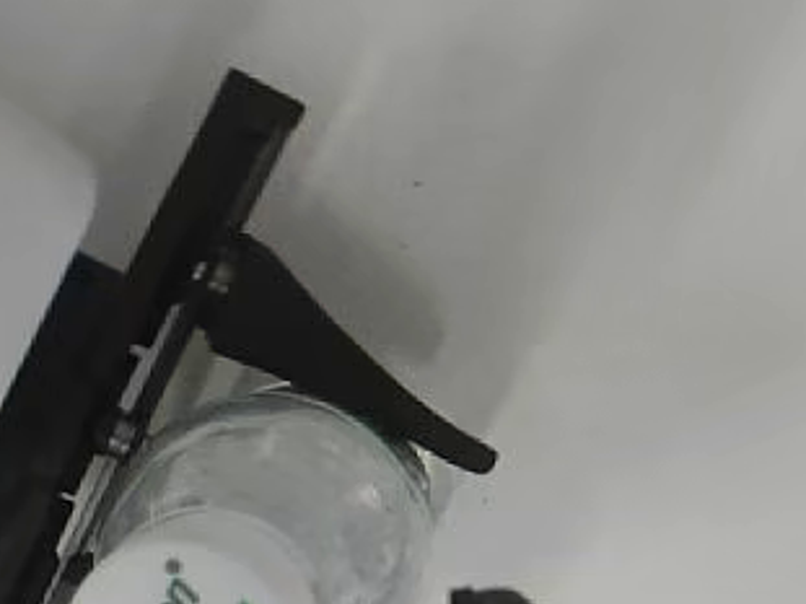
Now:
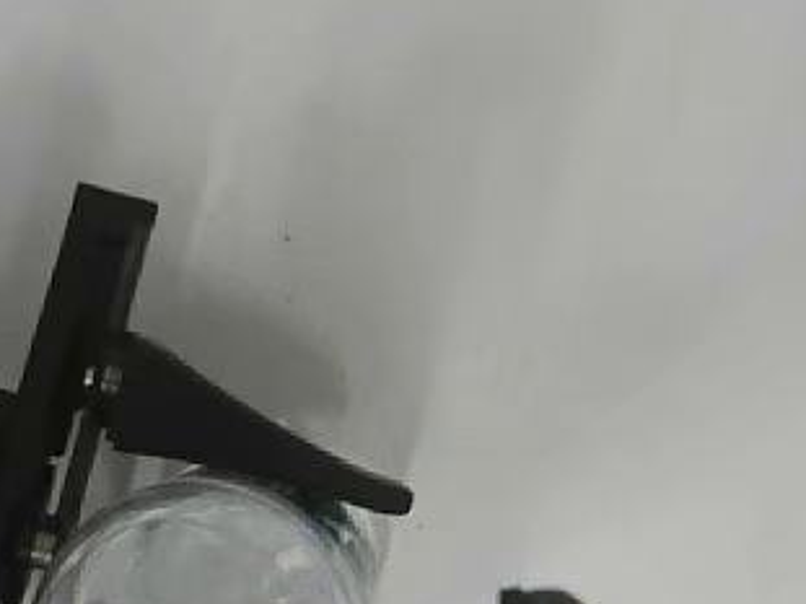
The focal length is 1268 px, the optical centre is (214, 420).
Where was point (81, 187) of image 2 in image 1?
[232, 74]
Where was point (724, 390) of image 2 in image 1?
out of view
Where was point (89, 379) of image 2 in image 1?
[198, 274]
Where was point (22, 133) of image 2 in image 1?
[163, 11]
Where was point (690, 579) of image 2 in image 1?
[750, 602]
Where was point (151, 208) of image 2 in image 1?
[296, 109]
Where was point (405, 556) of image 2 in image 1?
[465, 521]
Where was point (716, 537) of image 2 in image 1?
[786, 566]
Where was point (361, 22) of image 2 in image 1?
out of view
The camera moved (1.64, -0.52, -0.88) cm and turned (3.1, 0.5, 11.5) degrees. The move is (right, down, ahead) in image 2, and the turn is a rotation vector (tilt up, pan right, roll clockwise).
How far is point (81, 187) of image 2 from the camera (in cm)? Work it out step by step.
Match in image 1: (232, 74)
Lens distortion: small
Without the rotation = (232, 74) rotated by (-3.1, -0.5, -11.5) degrees = (159, 151)
Disparity in x = 159 - 81 = 78 px
Pixels from centre = 159 - 214 = -55 px
Depth = (focal length × move right - pixels from centre × move ahead) / disparity = (1268 × 1.64 - (-55) × (-0.88)) / 78 = (2079.52 - 48.4) / 78 = 2031.12 / 78 = 26.0 cm
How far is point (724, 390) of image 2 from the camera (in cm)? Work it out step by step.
Match in image 1: out of view, so can't triangulate
Estimated depth ≈ 30.7 cm
